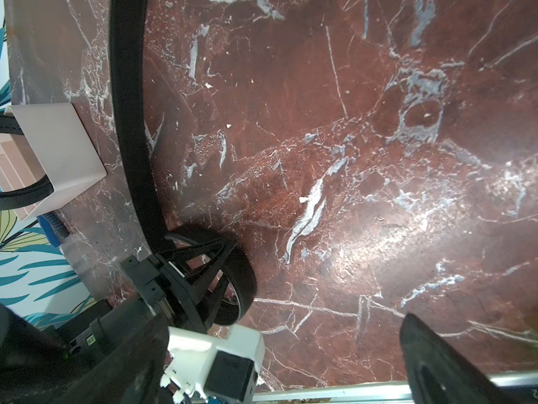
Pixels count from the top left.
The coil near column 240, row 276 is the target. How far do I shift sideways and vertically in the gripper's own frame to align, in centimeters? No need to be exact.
Left by 5 centimeters; down by 12 centimeters.

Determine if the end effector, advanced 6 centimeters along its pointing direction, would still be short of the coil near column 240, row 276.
Yes.

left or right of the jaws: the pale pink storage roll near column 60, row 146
Left.

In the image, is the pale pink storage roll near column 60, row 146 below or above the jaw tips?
Above.

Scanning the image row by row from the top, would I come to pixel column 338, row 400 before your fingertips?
No.

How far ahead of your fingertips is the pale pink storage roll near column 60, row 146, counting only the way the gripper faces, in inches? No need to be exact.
11 inches.

